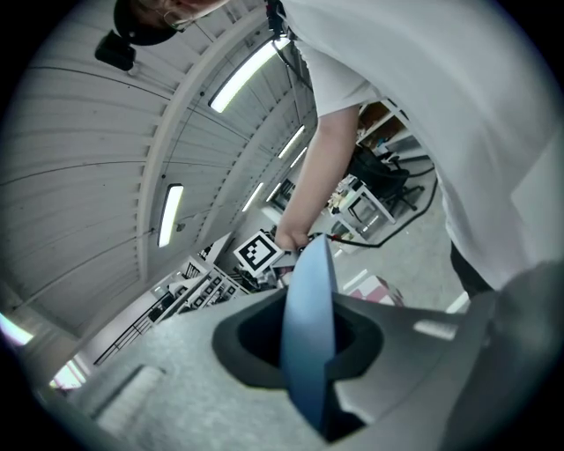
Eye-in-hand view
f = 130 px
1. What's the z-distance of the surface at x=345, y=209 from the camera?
176.4 centimetres
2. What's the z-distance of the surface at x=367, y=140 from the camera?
305.9 centimetres
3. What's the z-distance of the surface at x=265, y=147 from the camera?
347.6 centimetres
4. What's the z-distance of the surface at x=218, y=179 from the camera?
276.4 centimetres
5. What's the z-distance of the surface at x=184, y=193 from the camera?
203.5 centimetres
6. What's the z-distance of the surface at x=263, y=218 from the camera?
502.9 centimetres
